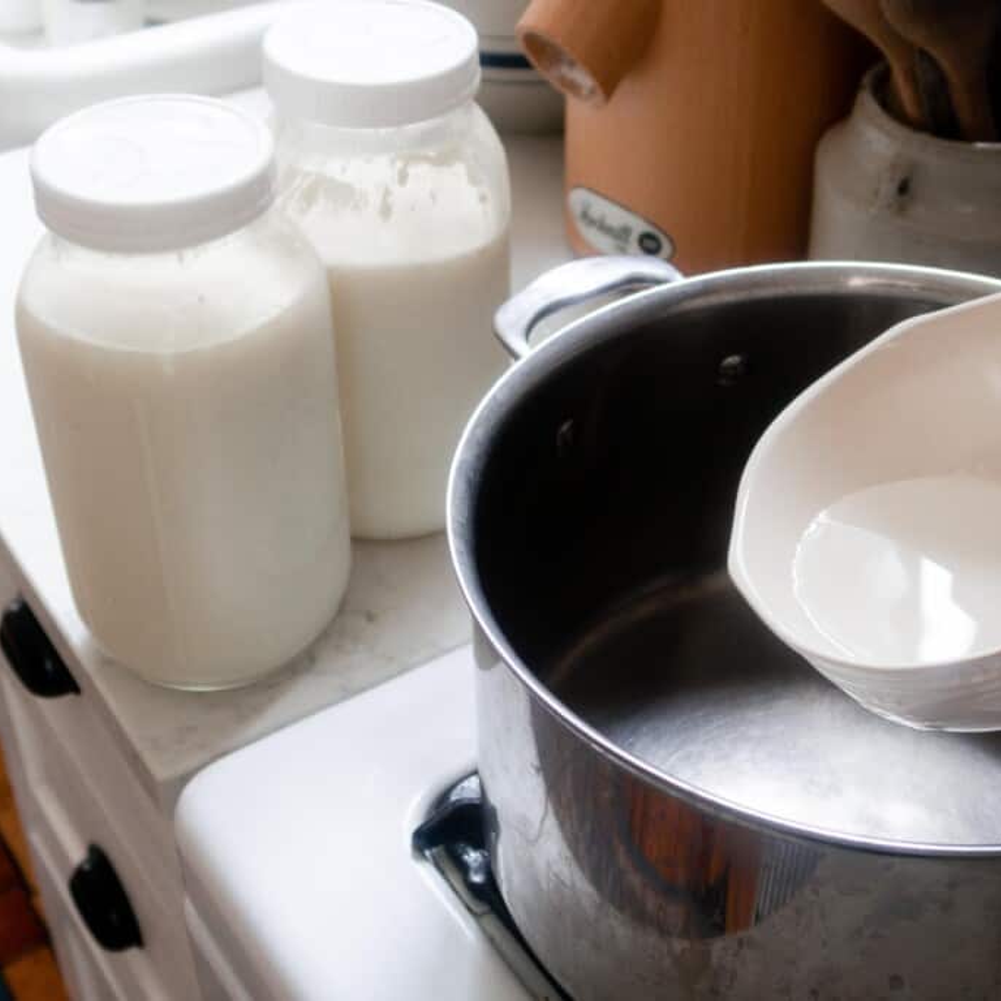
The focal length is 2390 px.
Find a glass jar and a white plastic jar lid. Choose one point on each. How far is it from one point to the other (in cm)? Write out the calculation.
Glass jar: pixel (183, 393), depth ≈ 100.7 cm
White plastic jar lid: pixel (153, 173), depth ≈ 99.3 cm
Gap across the image ≈ 9.1 cm
Depth gap = 100.7 - 99.3 = 1.4 cm
Total distance = √(gap across the image² + depth gap²) = √(9.1² + 1.4²) = 9.2 cm
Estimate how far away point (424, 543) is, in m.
1.208
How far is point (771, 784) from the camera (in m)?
1.137
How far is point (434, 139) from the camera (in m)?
1.119
